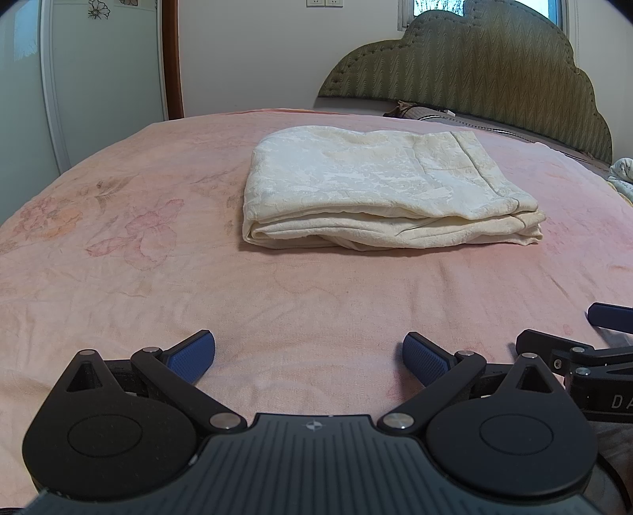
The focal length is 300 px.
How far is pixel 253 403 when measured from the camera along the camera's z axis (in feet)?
0.399

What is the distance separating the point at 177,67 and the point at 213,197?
1392mm

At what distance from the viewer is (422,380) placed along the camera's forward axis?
0.116m

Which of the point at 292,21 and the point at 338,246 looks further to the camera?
the point at 292,21

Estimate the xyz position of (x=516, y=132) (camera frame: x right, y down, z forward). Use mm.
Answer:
(1115, -746, 1230)

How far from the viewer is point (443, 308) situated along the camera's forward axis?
0.170 m

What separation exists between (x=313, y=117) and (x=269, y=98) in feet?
2.944

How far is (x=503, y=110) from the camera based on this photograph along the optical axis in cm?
117.9

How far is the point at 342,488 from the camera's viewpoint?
0.043 meters

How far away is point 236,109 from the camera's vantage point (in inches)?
51.48

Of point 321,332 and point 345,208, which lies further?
point 345,208

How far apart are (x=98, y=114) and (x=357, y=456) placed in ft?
3.867

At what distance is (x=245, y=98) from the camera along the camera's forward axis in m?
1.274

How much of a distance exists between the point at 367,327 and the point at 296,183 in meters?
0.121

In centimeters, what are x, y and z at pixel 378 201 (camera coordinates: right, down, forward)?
(4.2, -4.4, 18.9)

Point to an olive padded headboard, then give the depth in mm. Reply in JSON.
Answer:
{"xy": [475, 67], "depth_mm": 1065}

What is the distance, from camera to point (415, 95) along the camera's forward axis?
1.205 metres

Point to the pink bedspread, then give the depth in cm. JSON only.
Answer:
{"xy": [119, 246], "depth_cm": 20.6}

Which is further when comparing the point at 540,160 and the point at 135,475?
the point at 540,160
